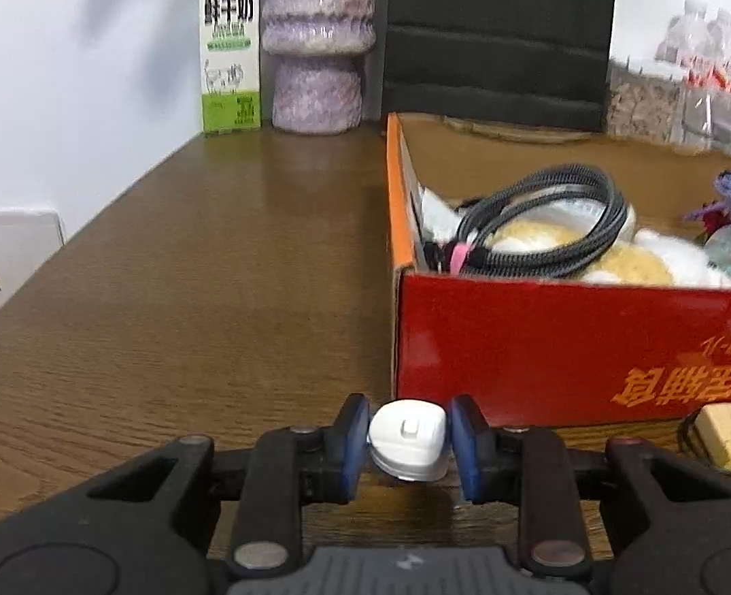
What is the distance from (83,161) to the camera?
2.375ft

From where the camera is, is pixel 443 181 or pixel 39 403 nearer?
pixel 39 403

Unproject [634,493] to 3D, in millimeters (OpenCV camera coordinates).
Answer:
(44, 33, 71)

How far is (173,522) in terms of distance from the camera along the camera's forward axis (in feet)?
0.23

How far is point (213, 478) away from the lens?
3.69 inches

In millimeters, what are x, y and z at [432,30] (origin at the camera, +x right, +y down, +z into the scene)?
(68, -289, 496)

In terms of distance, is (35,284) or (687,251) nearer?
(687,251)

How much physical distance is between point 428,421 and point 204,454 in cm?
6.4

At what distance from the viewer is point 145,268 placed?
303 millimetres

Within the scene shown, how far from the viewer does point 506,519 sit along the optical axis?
0.16 metres

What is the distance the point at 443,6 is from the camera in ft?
1.58

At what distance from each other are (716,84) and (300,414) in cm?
67.4

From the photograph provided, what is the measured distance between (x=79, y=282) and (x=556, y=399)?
0.922ft

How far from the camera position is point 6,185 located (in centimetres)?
75.6

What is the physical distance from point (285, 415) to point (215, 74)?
0.48 m

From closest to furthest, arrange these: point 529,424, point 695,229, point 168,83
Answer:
point 529,424
point 695,229
point 168,83

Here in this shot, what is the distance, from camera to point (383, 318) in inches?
10.29

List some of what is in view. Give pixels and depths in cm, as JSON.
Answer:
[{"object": "red cardboard box", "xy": [654, 364], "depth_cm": 16.8}, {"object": "black paper bag", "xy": [504, 3], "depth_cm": 47.0}, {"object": "milk carton", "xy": [230, 44], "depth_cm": 52.9}]
